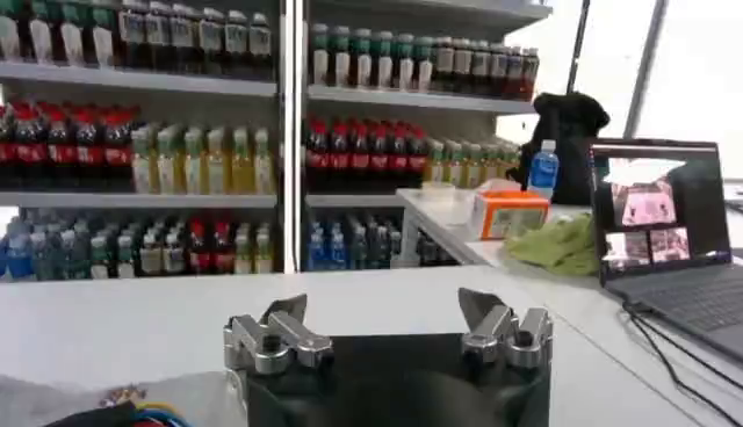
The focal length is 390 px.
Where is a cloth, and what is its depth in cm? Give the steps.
Pixel: (555, 246)
Opposite edges: (547, 223), (553, 271)
Size in pixels = sqrt((553 - 547)**2 + (271 - 223)**2) = 48 px
True size ~ 9.3 cm
Depth = focal length * true size / size in pixels = 390 * 9.3 / 48 = 75.6 cm
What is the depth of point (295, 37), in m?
1.063
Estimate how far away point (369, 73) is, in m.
1.310
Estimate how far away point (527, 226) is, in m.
0.832
